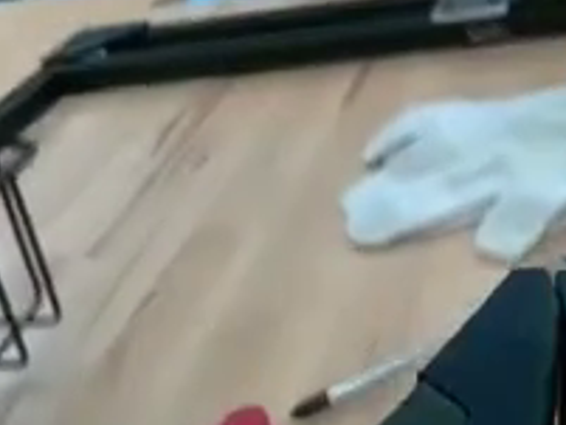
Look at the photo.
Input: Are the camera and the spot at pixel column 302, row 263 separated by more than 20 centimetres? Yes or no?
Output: yes
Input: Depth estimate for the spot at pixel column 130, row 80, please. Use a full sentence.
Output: In camera coordinates, the spot at pixel column 130, row 80 has a depth of 68.0 centimetres.
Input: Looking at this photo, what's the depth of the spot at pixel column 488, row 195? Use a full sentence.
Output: From the look of it, the spot at pixel column 488, row 195 is 40.2 centimetres from the camera.
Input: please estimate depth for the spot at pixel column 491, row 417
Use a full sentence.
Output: The spot at pixel column 491, row 417 sits 6.7 centimetres from the camera.
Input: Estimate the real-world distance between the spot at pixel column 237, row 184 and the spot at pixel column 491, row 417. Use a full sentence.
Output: Taking depth into account, the spot at pixel column 237, row 184 and the spot at pixel column 491, row 417 are 43.9 centimetres apart.
